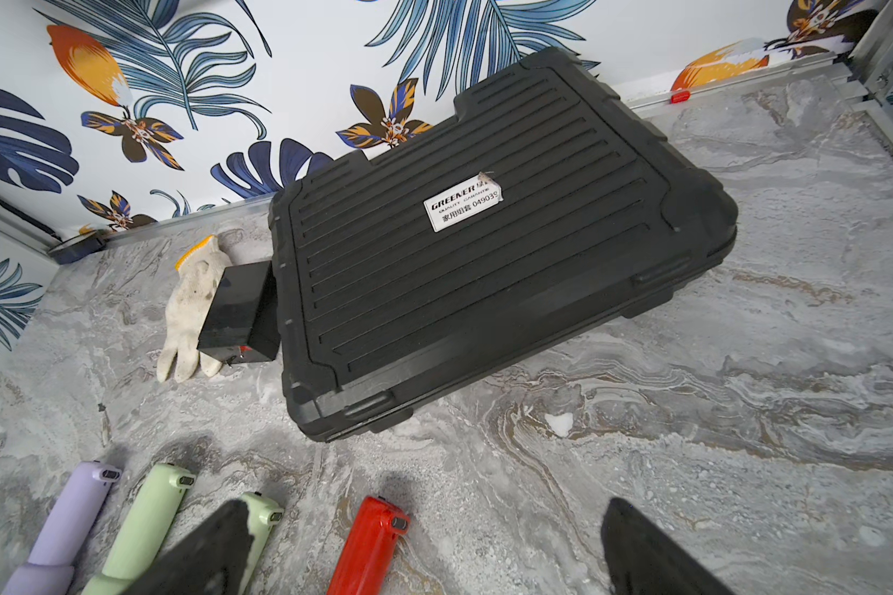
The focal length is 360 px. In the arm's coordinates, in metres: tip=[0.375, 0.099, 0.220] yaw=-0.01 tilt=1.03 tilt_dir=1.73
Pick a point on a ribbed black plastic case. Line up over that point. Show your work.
Ribbed black plastic case: at (409, 307)
Spot straight below the gripper: (507, 541)
Offset right in the picture ≈ -0.053 m
Offset up in the picture ≈ 0.149 m
Picture right, in the arm's axes = (cos(yaw), sin(yaw)) = (cos(-0.01), sin(-0.01)) = (1.000, -0.010)
Picture up, in the arm's axes = (-sin(yaw), cos(yaw)) = (0.010, 1.000)
Move = offset right × picture right + offset up × picture up = -0.053 × (1.000, -0.010) + 0.149 × (0.010, 1.000) = (-0.052, 0.150) m
Goal = tip + move = (0.375, 0.099) + (-0.052, 0.150) = (0.323, 0.249) m
Distance to move = √((-0.052)² + 0.150²) = 0.159 m
Already lined up (within 0.02 m)? 0.159 ≥ 0.02, so no
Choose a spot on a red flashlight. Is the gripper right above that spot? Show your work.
Red flashlight: at (381, 522)
Spot straight below the gripper: (507, 541)
Offset right in the picture ≈ -0.087 m
Offset up in the picture ≈ 0.011 m
Picture right, in the arm's axes = (cos(yaw), sin(yaw)) = (cos(-0.01), sin(-0.01)) = (1.000, -0.010)
Picture up, in the arm's axes = (-sin(yaw), cos(yaw)) = (0.010, 1.000)
Move = offset right × picture right + offset up × picture up = -0.087 × (1.000, -0.010) + 0.011 × (0.010, 1.000) = (-0.087, 0.012) m
Goal = tip + move = (0.375, 0.099) + (-0.087, 0.012) = (0.288, 0.111) m
Distance to move = √((-0.087)² + 0.012²) = 0.088 m
Lined up (within 0.02 m)? 0.088 ≥ 0.02, so no
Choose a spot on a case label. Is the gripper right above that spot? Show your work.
Case label: at (474, 195)
Spot straight below the gripper: (507, 541)
Offset right in the picture ≈ 0.006 m (measured in the arm's xy plane; from this camera angle, the point appears left of the landing spot)
Offset up in the picture ≈ 0.246 m
Picture right, in the arm's axes = (cos(yaw), sin(yaw)) = (cos(-0.01), sin(-0.01)) = (1.000, -0.010)
Picture up, in the arm's axes = (-sin(yaw), cos(yaw)) = (0.010, 1.000)
Move = offset right × picture right + offset up × picture up = 0.006 × (1.000, -0.010) + 0.246 × (0.010, 1.000) = (0.008, 0.246) m
Goal = tip + move = (0.375, 0.099) + (0.008, 0.246) = (0.383, 0.345) m
Distance to move = √(0.008² + 0.246²) = 0.246 m
Lined up (within 0.02 m)? 0.246 ≥ 0.02, so no
